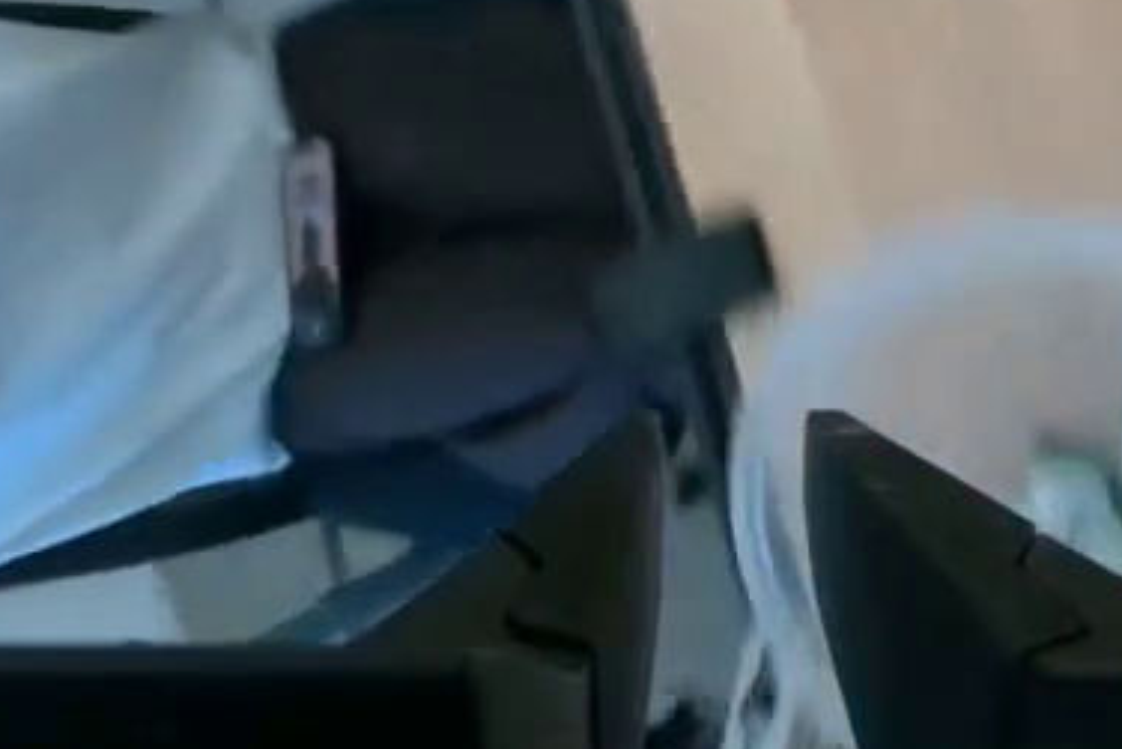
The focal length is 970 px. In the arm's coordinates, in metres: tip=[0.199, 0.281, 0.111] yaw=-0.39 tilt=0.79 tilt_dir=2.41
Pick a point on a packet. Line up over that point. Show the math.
Packet: at (1078, 499)
Going straight down, the gripper lands at: (1080, 329)
Gap right in the picture: about 0.003 m
Gap up in the picture: about -0.032 m
Picture right, in the arm's axes = (cos(yaw), sin(yaw)) = (cos(-0.39), sin(-0.39)) = (0.925, -0.380)
Picture up, in the arm's axes = (-sin(yaw), cos(yaw)) = (0.380, 0.925)
Move = gap right * picture right + gap up * picture up = 0.003 * (0.925, -0.380) + (-0.032) * (0.380, 0.925) = (-0.009, -0.031) m
New position = tip + move = (0.199, 0.281) + (-0.009, -0.031) = (0.190, 0.250) m
Distance to move = sqrt((-0.009)^2 + (-0.031)^2) = 0.032 m
Lined up before moving (within 0.02 m)? 0.032 >= 0.02, so no
